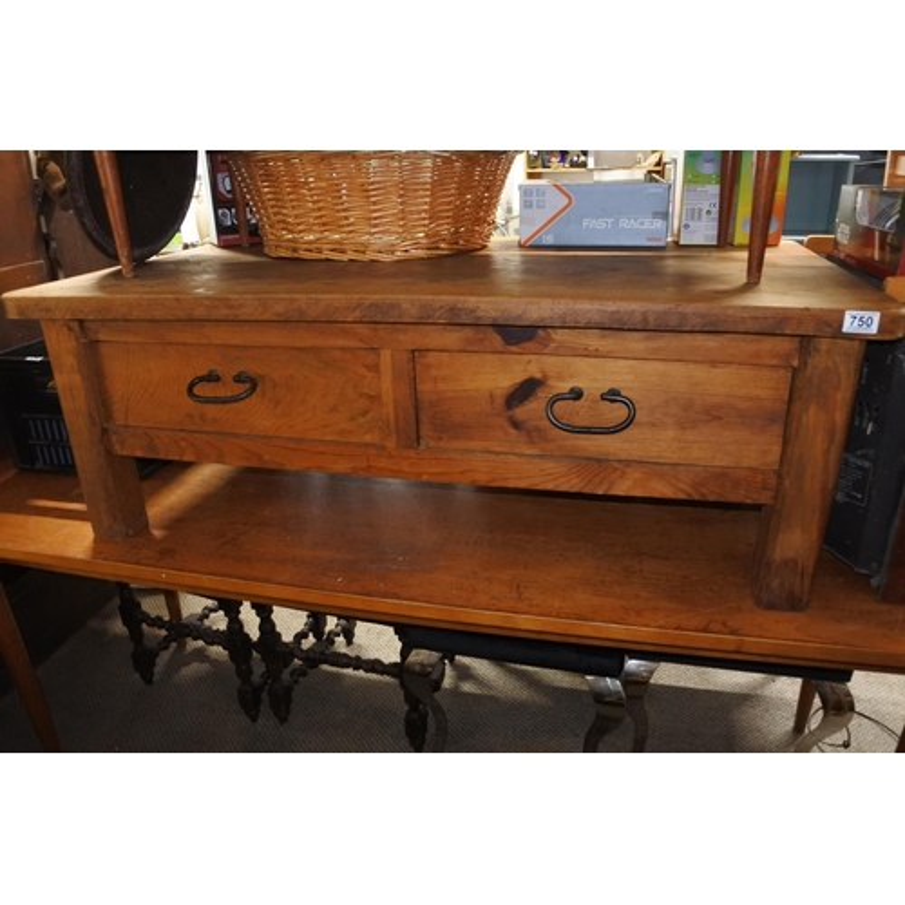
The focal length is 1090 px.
<question>Using depth, how far is the carved table leg @ x=241, y=657 from the cardboard box @ x=594, y=214 (meters)? A rough figure will do. Digits only.</question>
<answer>1.2</answer>
<question>Using depth, how far is the table drawer @ x=650, y=388 from the wicker basket @ x=371, y=201 (meters)? A rough figure will do. Digits only.</question>
<answer>0.5</answer>
<question>Using depth, how far is the wooden table leg @ x=806, y=471 from point x=2, y=221 (meters)? A rough figure will do. Digits only.</question>
<answer>1.7</answer>
